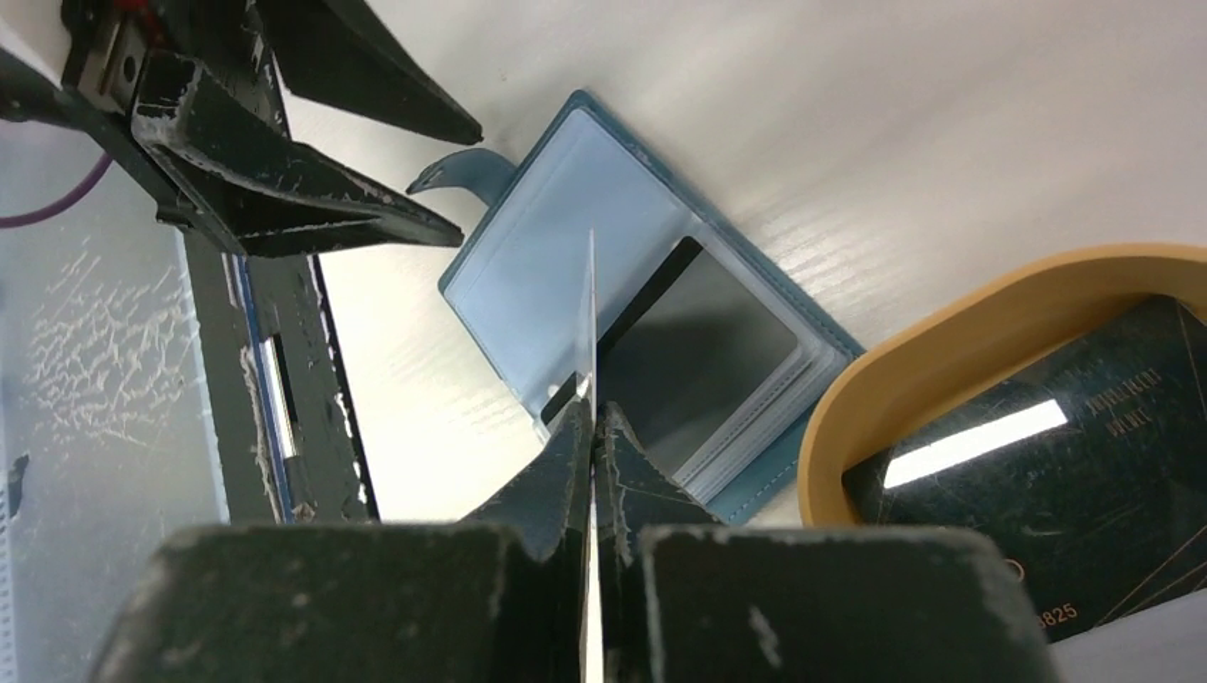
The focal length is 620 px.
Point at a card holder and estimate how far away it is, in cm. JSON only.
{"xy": [710, 299], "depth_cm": 19.1}
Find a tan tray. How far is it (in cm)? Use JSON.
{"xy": [1062, 295], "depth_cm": 13.2}
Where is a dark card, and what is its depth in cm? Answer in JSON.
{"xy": [1058, 466], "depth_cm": 14.1}
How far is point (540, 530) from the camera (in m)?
0.07
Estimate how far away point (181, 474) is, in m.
0.38
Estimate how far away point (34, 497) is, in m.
0.50
